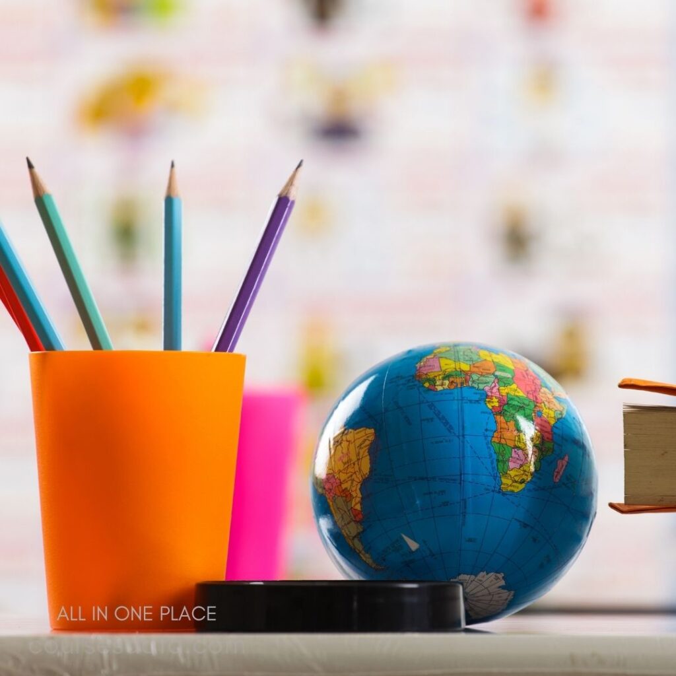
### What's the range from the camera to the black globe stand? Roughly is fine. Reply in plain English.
Along the camera's viewing axis, the black globe stand is 50cm out.

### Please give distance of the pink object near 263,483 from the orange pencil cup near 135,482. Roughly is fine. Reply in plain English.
The orange pencil cup near 135,482 lies at a distance from the pink object near 263,483 of about 9cm.

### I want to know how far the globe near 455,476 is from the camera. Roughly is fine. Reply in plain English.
The globe near 455,476 appears at a camera distance of 56cm.

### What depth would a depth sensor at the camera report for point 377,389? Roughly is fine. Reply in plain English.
The distance from the camera to point 377,389 comes out to 59cm.

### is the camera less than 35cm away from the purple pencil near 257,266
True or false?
false

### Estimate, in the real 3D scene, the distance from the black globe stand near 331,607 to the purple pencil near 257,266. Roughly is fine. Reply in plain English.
The direct distance between the black globe stand near 331,607 and the purple pencil near 257,266 works out to 15cm.

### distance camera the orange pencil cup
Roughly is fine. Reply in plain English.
The picture puts the orange pencil cup at a depth of 54cm.

